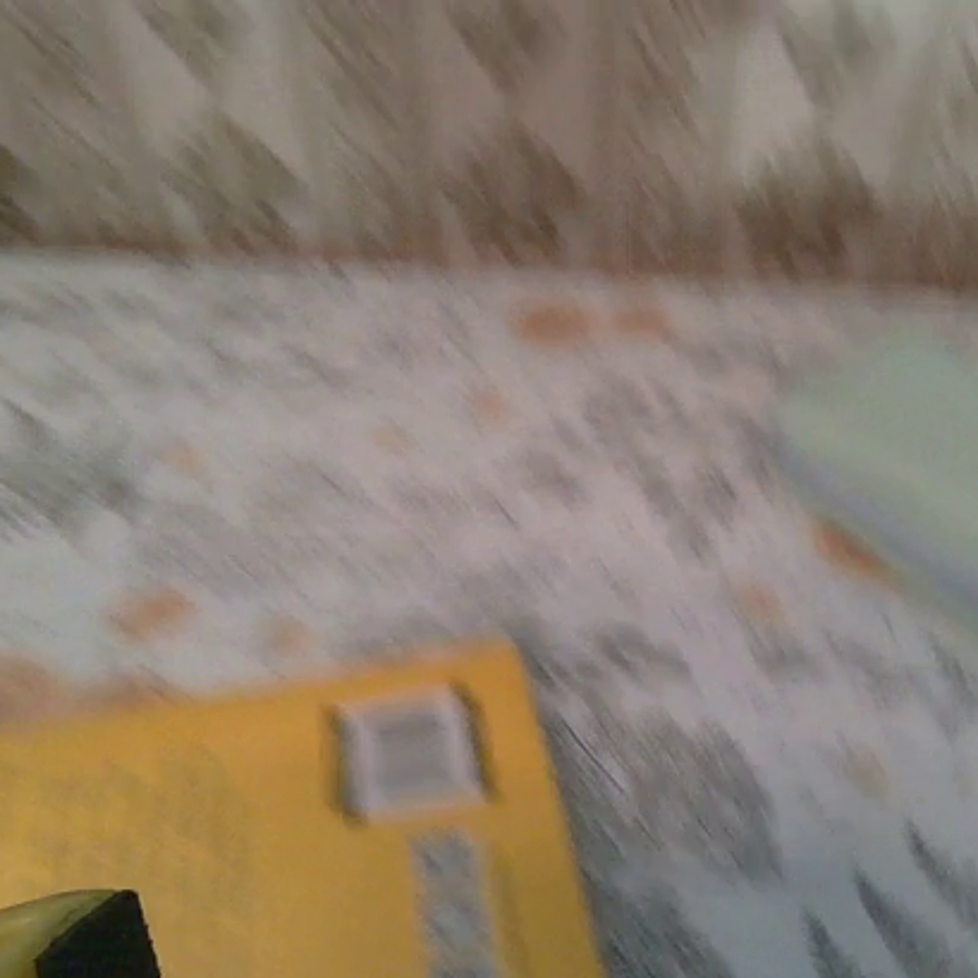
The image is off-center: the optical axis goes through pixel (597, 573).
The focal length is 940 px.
- Please provide the x, y, z coordinates, in inches, of the barcode-like strip in a frame centered at the closed fingertips of the gripper and aligned with the camera (x right, y up, z backward).
= (-1.2, -1.7, -4.5)
- To reach the white label, what x, y, z offset in inches should be added to the fingertip position? Axes are the camera's: x right, y up, z backward.
= (-2.0, -0.4, -5.8)
- Where is the yellow book located with respect to the camera? Answer as x, y, z in inches, with axes x right, y up, z backward.
= (-3.5, -3.3, -7.9)
